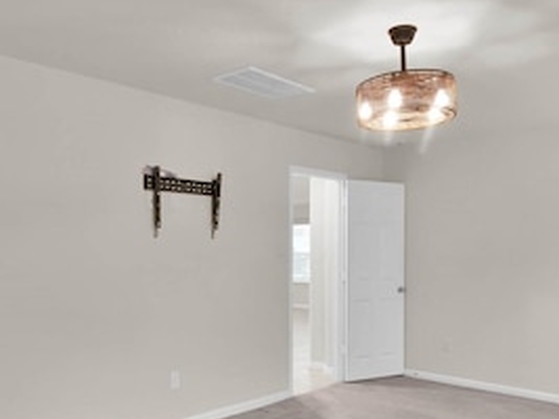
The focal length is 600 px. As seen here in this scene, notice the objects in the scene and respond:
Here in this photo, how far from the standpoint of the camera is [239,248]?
5.03 meters

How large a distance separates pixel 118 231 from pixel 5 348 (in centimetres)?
107

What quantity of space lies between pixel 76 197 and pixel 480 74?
274cm

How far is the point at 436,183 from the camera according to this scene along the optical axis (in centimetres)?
637

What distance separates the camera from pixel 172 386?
4420mm

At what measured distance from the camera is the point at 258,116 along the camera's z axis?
516 centimetres

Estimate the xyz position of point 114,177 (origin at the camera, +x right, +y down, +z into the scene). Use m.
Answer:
(-1.14, -0.21, 4.14)

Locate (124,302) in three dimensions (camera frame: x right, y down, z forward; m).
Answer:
(-1.09, 0.66, 4.15)

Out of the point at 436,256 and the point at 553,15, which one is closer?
the point at 553,15

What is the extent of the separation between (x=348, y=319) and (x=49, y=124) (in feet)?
11.6

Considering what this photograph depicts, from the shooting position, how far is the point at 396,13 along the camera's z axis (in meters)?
2.96

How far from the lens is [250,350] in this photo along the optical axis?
5.07 meters

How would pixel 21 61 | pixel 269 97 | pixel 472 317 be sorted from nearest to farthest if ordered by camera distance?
1. pixel 21 61
2. pixel 269 97
3. pixel 472 317

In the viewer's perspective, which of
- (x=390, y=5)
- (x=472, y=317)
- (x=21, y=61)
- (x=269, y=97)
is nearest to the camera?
(x=390, y=5)

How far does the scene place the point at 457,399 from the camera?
17.8 ft

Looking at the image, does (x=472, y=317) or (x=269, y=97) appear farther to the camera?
(x=472, y=317)

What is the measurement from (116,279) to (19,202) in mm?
853

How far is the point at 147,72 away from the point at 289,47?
1.04m

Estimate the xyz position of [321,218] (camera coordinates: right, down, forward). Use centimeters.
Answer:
(47, 13, 687)

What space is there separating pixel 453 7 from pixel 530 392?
4012 millimetres

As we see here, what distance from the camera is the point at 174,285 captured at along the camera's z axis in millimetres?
4499

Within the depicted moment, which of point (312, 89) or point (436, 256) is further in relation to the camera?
point (436, 256)

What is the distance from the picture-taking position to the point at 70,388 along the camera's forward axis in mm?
3777
